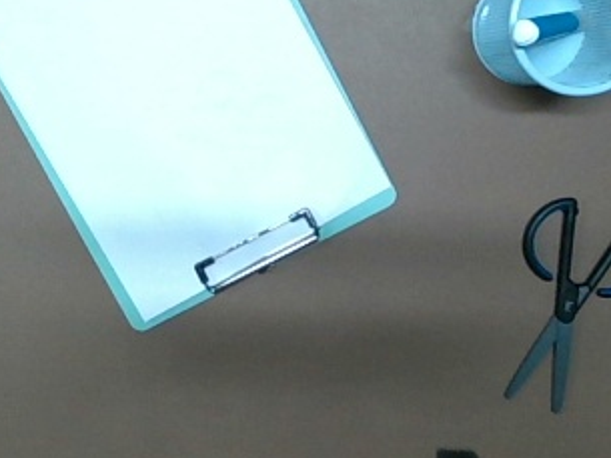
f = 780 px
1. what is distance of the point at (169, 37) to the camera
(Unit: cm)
The point at (169, 37) sits about 54.7 cm away.
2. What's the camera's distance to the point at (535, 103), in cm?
56.5 cm, roughly.
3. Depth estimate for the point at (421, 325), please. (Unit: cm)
Depth: 59.1 cm.
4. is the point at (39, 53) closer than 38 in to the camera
yes
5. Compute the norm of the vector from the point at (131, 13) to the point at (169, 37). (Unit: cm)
Close to 3.2 cm.
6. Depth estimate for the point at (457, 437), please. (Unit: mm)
That's 608 mm.
